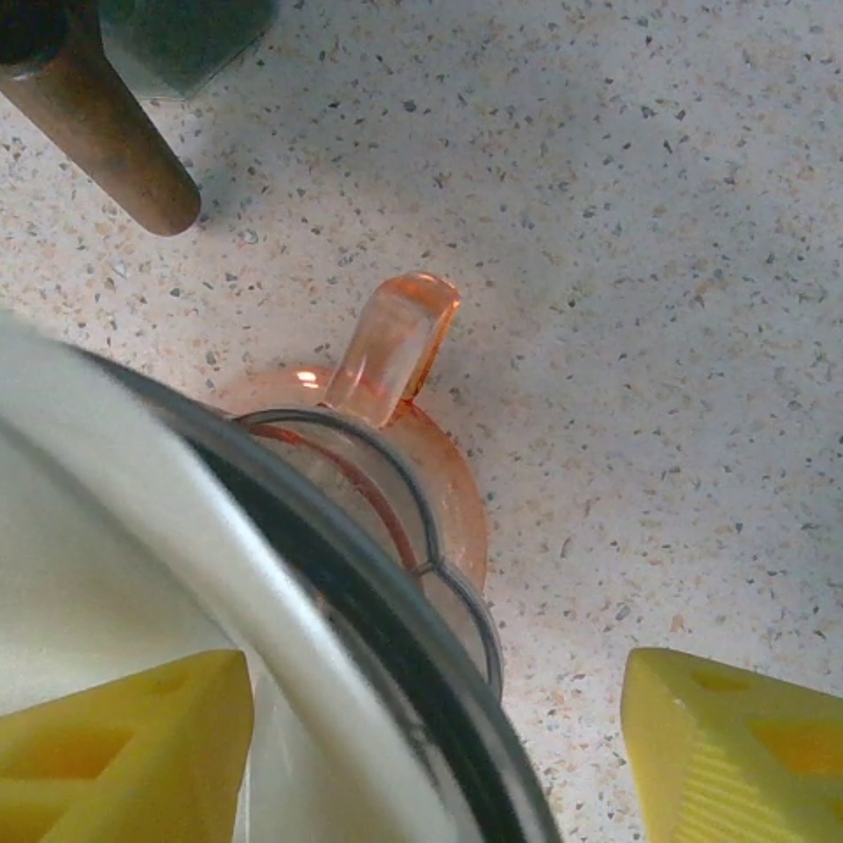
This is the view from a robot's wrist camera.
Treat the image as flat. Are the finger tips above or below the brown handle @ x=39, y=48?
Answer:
below
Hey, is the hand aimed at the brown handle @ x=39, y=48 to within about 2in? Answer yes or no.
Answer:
no
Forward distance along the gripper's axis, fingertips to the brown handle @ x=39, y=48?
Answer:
6.6cm
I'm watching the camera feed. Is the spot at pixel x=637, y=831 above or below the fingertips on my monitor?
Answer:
below
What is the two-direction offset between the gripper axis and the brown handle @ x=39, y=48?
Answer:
6.8cm left, 7.9cm up
